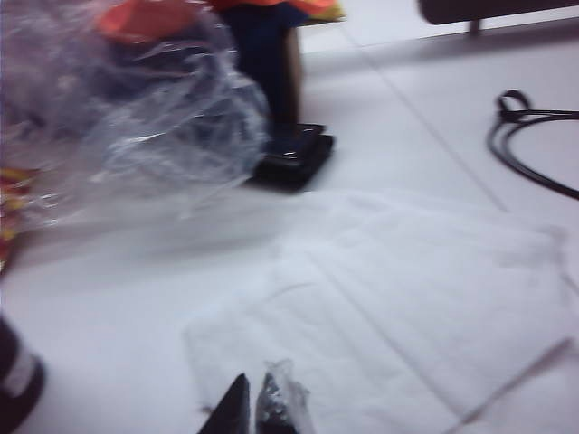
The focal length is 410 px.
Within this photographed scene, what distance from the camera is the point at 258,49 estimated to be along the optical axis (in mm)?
414

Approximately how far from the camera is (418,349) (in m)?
0.221

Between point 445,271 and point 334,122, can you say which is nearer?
point 445,271

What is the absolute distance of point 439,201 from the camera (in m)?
0.328

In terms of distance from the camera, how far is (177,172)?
1.046 ft

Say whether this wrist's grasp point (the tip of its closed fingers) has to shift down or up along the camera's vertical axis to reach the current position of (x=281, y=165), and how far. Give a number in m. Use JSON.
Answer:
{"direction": "up", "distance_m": 0.081}

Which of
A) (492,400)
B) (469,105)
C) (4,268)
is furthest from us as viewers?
(469,105)

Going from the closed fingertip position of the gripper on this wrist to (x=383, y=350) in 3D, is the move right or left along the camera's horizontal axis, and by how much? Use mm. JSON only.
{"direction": "right", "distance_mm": 57}

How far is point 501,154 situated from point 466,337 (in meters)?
0.220

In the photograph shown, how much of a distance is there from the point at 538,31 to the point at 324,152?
51.4 cm

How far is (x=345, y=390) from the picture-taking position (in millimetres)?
208

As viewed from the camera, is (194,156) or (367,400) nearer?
(367,400)

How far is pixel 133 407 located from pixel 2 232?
201mm

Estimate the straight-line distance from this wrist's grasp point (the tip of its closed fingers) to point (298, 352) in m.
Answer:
0.139

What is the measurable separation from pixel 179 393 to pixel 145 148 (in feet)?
0.592

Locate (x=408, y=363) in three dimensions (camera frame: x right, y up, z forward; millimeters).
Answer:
(59, -77, 215)

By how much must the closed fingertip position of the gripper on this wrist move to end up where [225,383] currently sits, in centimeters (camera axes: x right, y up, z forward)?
(-2.8, -5.3, 12.5)

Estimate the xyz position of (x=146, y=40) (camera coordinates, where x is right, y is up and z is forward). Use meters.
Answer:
(-0.116, 0.137, 0.323)

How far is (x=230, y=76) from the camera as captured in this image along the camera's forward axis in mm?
316

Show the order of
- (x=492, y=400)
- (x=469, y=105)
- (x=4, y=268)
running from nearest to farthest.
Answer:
(x=492, y=400), (x=4, y=268), (x=469, y=105)

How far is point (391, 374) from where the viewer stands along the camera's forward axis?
21.1 centimetres

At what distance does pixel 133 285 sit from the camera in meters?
0.292

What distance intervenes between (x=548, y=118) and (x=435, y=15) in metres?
0.346

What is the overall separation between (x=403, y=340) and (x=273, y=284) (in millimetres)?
90

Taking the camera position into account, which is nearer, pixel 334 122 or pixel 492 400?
pixel 492 400

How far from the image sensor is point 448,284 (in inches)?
10.10

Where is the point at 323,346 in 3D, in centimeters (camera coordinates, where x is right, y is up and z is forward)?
(1.6, -7.3, 22.9)
